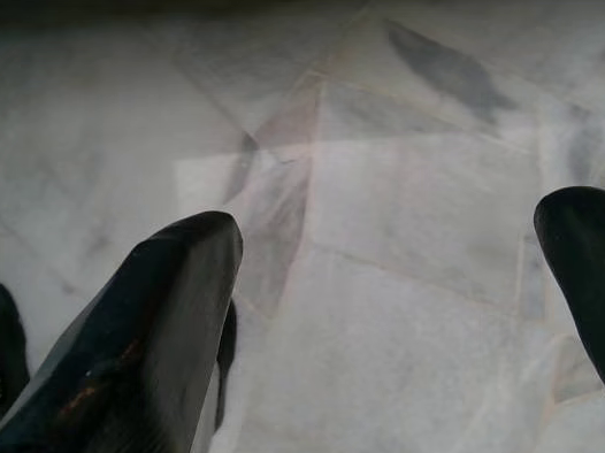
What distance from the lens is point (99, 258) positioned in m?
0.635

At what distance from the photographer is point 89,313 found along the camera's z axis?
64 mm

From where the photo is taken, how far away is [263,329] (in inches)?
25.33

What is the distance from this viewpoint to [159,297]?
64 millimetres

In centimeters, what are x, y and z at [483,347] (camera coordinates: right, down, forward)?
(25.8, 17.2, 66.0)

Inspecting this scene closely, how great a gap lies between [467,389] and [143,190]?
0.529m

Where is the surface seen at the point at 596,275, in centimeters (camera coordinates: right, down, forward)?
(5.2, 0.9, 8.1)

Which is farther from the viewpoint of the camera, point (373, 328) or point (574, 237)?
point (373, 328)

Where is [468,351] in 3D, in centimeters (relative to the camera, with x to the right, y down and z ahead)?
(23.6, 17.6, 65.9)

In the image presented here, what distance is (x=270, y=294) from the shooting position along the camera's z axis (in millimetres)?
645

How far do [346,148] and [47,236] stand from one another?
42.2 cm

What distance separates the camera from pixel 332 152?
65.9 cm

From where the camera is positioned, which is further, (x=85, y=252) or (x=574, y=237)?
(x=85, y=252)

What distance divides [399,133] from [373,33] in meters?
0.150

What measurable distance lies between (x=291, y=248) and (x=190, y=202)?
15.2cm

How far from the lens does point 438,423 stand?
653mm

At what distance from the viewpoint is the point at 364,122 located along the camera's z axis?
663 mm

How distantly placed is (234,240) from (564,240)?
6.7 centimetres

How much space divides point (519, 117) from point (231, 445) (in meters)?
0.619

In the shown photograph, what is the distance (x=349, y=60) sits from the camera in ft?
2.178
